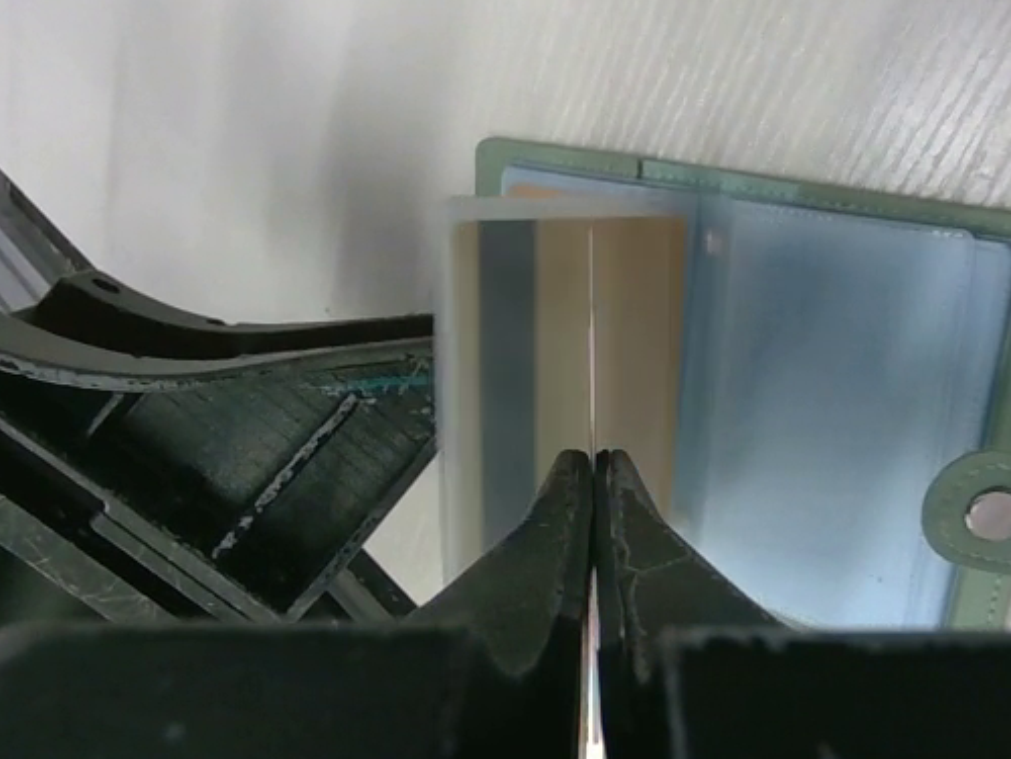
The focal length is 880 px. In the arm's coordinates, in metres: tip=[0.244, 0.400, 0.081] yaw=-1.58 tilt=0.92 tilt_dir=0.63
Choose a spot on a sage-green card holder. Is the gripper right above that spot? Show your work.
Sage-green card holder: pixel (882, 480)
Going straight down, the gripper lands at: (780, 393)
Error right in the image: about 0.025 m
Error up in the image: about -0.016 m
Image right, in the arm's axes = (cos(yaw), sin(yaw)) = (cos(-1.58), sin(-1.58)) = (-0.009, -1.000)
Image up, in the arm's axes = (-sin(yaw), cos(yaw)) = (1.000, -0.009)
Move = error right * image right + error up * image up = 0.025 * (-0.009, -1.000) + (-0.016) * (1.000, -0.009) = (-0.016, -0.025) m
Target = tip + move = (0.244, 0.400) + (-0.016, -0.025) = (0.228, 0.375) m
Length of the move = sqrt((-0.016)^2 + (-0.025)^2) = 0.030 m
Lined up (within 0.02 m)? 0.030 >= 0.02, so no
